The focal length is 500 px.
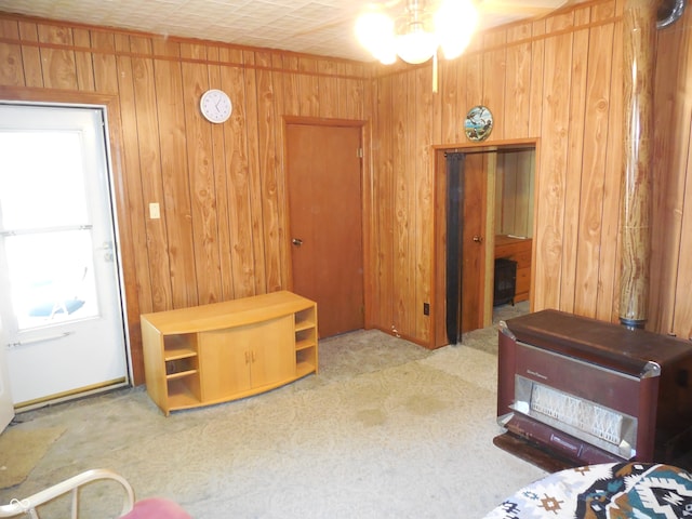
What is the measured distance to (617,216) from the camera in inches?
115

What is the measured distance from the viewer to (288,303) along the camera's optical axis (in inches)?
148

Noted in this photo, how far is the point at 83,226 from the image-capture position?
3.42 meters

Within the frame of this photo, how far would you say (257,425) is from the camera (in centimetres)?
311

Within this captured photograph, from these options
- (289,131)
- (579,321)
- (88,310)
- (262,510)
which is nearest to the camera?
(262,510)

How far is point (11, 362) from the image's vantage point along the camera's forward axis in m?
3.27

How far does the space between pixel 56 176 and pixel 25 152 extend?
222 mm

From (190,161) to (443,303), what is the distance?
7.89ft

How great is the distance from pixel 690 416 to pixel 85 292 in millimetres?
3706

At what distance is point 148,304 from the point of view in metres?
3.62

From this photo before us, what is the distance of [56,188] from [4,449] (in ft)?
5.35

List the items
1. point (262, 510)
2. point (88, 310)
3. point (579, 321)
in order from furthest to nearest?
point (88, 310)
point (579, 321)
point (262, 510)

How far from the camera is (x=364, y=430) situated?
9.87ft

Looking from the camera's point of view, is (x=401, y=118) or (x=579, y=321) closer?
(x=579, y=321)

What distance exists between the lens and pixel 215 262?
12.7 ft

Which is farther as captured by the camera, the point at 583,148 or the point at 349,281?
the point at 349,281

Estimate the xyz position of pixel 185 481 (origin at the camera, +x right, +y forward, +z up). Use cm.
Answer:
(-83, 255, -114)

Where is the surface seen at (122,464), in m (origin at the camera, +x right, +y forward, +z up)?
(-1.22, 2.71, -1.12)

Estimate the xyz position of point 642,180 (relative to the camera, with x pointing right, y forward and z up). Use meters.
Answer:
(1.51, 2.53, 0.41)

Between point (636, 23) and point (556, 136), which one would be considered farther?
point (556, 136)

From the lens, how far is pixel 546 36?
317 cm

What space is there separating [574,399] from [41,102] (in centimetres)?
359

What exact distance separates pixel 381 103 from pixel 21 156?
9.44ft
